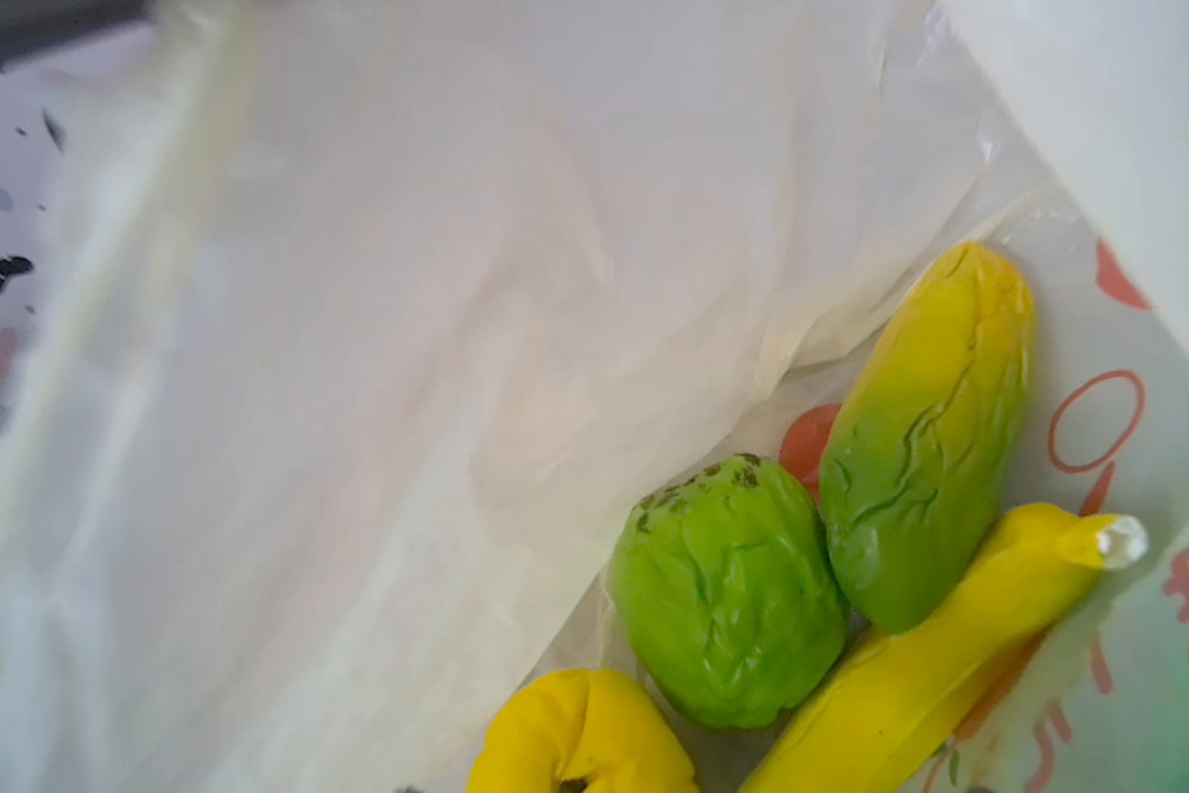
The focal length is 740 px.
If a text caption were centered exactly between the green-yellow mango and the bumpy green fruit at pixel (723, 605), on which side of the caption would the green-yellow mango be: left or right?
right
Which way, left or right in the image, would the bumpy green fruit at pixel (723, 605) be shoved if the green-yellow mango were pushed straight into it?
left
